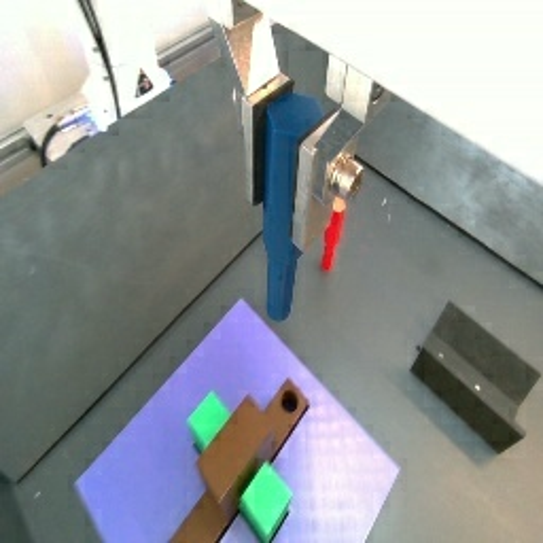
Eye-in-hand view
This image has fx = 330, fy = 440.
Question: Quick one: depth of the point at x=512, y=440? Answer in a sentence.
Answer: The camera sees the point at x=512, y=440 at a depth of 37 centimetres.

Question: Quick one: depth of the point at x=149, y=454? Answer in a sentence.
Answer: The camera sees the point at x=149, y=454 at a depth of 34 centimetres.

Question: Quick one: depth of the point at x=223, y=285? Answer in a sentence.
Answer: The camera sees the point at x=223, y=285 at a depth of 51 centimetres.

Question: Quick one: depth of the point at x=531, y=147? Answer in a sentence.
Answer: The camera sees the point at x=531, y=147 at a depth of 6 centimetres.

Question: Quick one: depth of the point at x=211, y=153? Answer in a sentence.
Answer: The camera sees the point at x=211, y=153 at a depth of 50 centimetres.

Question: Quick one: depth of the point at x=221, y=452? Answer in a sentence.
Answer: The camera sees the point at x=221, y=452 at a depth of 26 centimetres.

